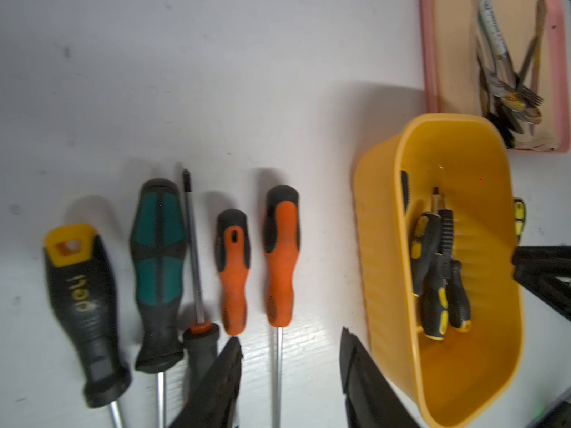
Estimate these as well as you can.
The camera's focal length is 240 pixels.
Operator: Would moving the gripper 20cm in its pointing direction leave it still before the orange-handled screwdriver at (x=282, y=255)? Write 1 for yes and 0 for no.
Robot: 0
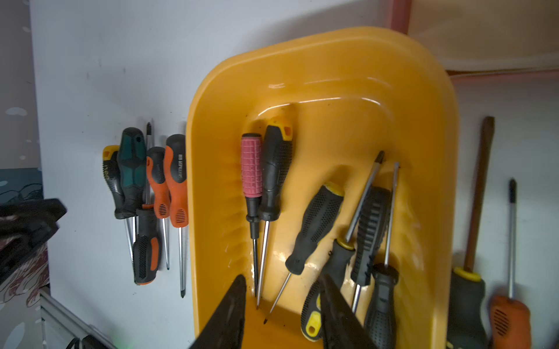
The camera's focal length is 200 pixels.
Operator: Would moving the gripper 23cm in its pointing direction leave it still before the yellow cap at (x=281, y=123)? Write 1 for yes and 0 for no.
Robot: 0
